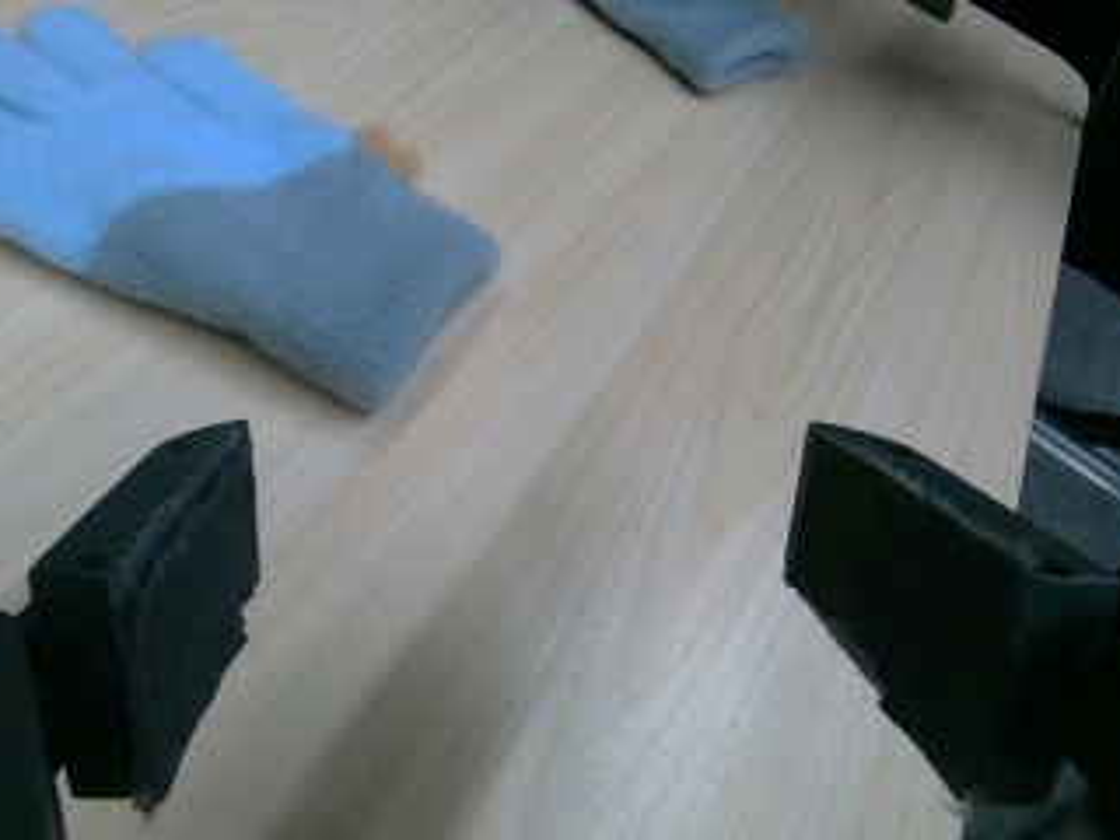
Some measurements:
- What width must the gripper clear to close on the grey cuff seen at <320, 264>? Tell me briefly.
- Around 6.1 centimeters, I'd say.
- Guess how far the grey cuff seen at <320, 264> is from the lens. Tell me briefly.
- The camera is 15.5 centimeters from the grey cuff seen at <320, 264>.
